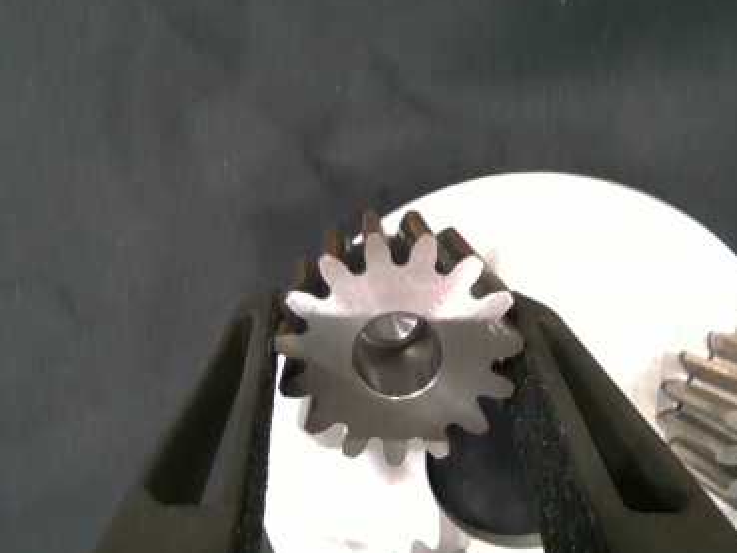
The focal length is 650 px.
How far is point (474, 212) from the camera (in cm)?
15.6
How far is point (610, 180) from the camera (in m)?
0.161
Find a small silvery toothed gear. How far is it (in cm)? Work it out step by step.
Pixel: (408, 372)
Edge pixels: (345, 451), (455, 231)
Span in the image = sqrt((455 - 345)**2 + (451 - 231)**2) = 246 px
Physical span ~ 4.5 cm
Depth = focal length * physical span / span in the image = 650 * 4.5 / 246 = 11.9 cm
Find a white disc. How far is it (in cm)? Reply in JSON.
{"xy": [590, 246], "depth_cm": 15.7}
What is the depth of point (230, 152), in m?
0.160
